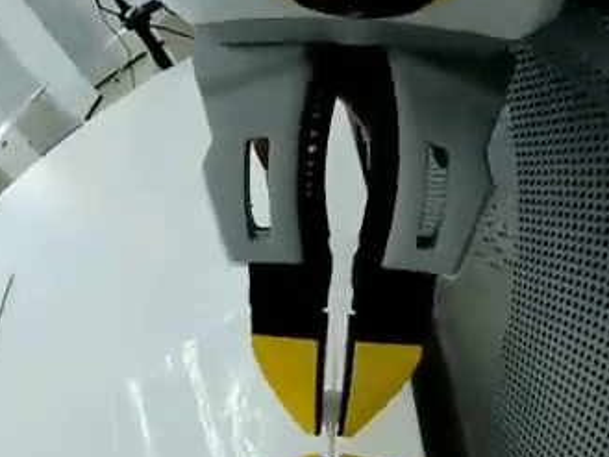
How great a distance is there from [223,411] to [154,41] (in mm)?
982

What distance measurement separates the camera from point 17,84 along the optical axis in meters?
3.23

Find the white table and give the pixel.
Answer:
(54, 441)

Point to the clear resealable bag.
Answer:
[187, 395]

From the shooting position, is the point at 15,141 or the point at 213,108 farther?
the point at 15,141

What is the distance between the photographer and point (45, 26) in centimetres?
372.2

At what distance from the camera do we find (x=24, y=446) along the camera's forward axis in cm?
28.8

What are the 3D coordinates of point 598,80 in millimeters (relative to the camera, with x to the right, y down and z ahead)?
(103, -58, 104)

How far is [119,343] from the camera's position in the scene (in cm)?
31.3

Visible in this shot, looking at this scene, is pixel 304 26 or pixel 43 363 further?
pixel 43 363

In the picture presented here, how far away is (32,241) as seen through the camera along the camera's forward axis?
1.842 feet

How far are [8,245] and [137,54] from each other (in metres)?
4.60

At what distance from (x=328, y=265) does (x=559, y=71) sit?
120mm

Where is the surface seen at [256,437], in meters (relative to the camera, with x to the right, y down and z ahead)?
(-0.031, 0.126, 0.213)

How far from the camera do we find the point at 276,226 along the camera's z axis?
113 mm

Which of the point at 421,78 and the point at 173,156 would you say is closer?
the point at 421,78

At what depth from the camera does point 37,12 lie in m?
3.55

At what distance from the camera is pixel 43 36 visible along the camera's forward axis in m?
3.41

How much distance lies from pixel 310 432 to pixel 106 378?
0.801ft
